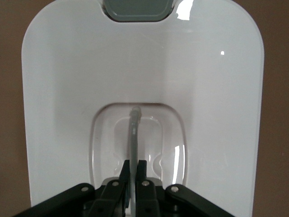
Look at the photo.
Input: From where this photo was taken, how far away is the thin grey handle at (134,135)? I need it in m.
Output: 0.175 metres
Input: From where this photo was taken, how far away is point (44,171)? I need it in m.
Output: 0.199 metres
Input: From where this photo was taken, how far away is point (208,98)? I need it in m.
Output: 0.205 metres
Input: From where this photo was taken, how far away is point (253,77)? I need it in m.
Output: 0.190 metres
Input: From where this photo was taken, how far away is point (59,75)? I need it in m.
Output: 0.197 metres
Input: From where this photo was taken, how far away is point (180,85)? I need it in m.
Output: 0.204 metres
